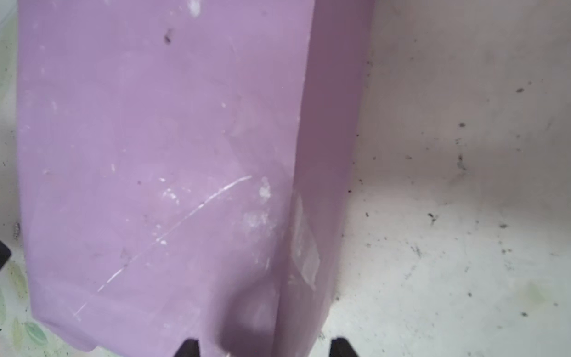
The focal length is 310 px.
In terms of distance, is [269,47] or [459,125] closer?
[269,47]

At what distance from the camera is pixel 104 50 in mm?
105

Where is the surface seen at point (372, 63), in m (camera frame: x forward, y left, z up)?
(0.153, -0.041, 0.052)

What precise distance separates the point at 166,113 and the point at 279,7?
0.046m

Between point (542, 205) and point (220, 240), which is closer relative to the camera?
point (220, 240)

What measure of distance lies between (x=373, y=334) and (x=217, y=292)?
0.336 feet

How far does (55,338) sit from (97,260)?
9.13 inches

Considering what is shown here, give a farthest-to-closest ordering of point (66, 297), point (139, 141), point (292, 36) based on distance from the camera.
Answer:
point (66, 297)
point (139, 141)
point (292, 36)

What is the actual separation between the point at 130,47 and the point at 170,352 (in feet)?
0.333

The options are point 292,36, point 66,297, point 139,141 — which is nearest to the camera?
point 292,36

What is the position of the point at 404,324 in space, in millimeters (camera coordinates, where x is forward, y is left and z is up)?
(158, -58, -68)

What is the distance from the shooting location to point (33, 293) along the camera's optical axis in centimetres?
14.1

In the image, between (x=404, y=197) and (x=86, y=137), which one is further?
(x=404, y=197)

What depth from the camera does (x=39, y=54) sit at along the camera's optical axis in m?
0.118

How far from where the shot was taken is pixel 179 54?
3.71 inches

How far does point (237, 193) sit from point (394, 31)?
0.358 feet

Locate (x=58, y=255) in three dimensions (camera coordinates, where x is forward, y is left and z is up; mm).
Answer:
(128, 100, -31)

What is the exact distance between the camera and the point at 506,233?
0.460 feet

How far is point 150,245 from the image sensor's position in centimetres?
10.8

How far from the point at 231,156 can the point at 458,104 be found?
10.7cm

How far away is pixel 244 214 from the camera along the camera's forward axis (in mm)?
95

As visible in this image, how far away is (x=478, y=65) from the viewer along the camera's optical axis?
13.8 centimetres

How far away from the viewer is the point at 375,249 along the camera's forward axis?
160mm
